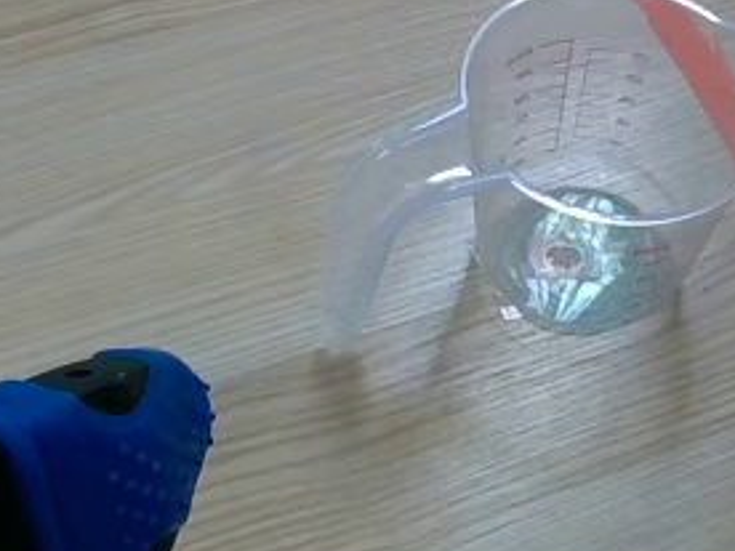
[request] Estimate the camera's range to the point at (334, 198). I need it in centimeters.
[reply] 39.1 cm
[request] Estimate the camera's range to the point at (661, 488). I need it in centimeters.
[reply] 32.7 cm
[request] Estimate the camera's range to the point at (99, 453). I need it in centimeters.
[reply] 9.6 cm
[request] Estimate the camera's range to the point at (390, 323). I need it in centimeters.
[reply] 36.5 cm
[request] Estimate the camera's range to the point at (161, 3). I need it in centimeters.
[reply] 44.9 cm
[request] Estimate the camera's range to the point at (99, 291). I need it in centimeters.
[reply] 37.6 cm
